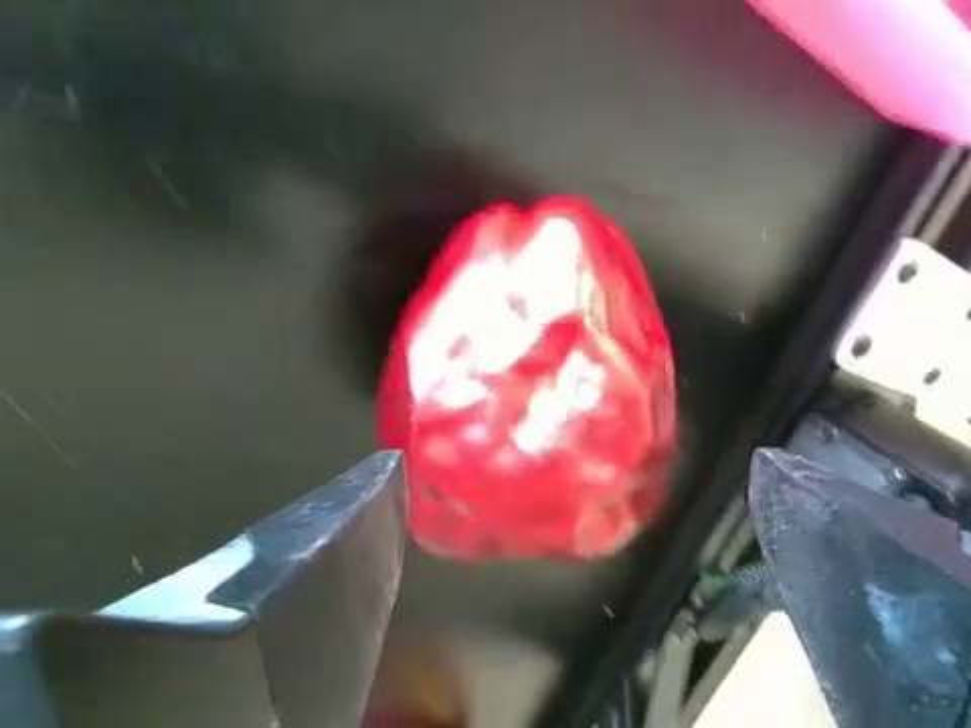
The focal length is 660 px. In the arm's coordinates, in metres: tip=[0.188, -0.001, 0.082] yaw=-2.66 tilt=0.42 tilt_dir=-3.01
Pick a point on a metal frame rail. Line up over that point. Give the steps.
Metal frame rail: at (949, 199)
Going straight down, the gripper lands at: (525, 391)
Error right in the image: about 0.184 m
Error up in the image: about 0.009 m
Image right, in the arm's axes = (cos(yaw), sin(yaw)) = (cos(-2.66), sin(-2.66)) = (-0.886, -0.463)
Image up, in the arm's axes = (-sin(yaw), cos(yaw)) = (0.463, -0.886)
Move = error right * image right + error up * image up = 0.184 * (-0.886, -0.463) + 0.009 * (0.463, -0.886) = (-0.159, -0.093) m
Goal = tip + move = (0.188, -0.001) + (-0.159, -0.093) = (0.029, -0.094) m
Length of the move = sqrt((-0.159)^2 + (-0.093)^2) = 0.184 m
Lined up before moving (within 0.02 m)? 0.184 >= 0.02, so no
